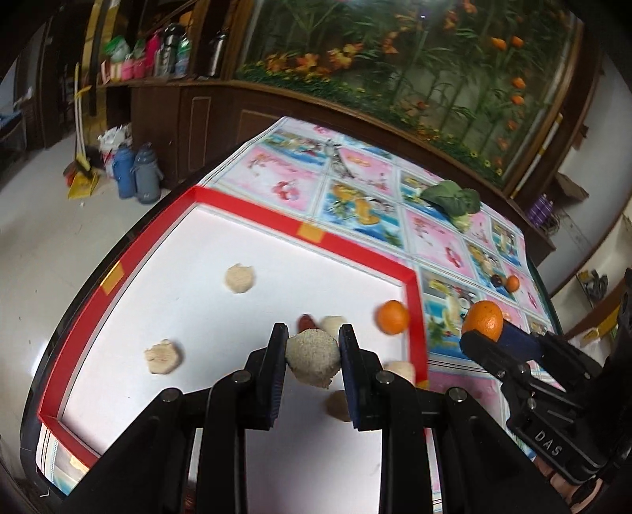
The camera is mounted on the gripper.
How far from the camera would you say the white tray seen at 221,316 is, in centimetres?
Approximately 16.7 centimetres.
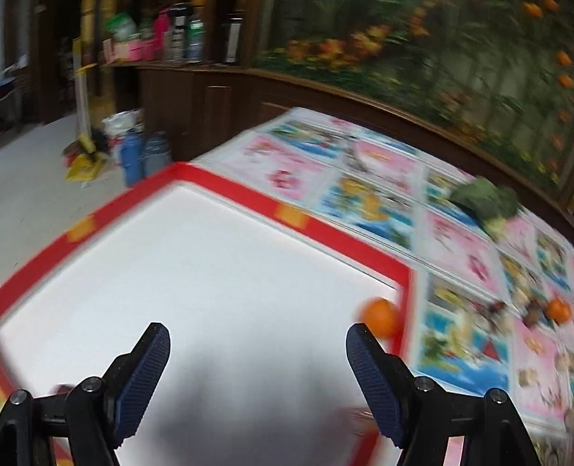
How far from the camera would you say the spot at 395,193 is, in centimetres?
Approximately 39.2 centimetres.
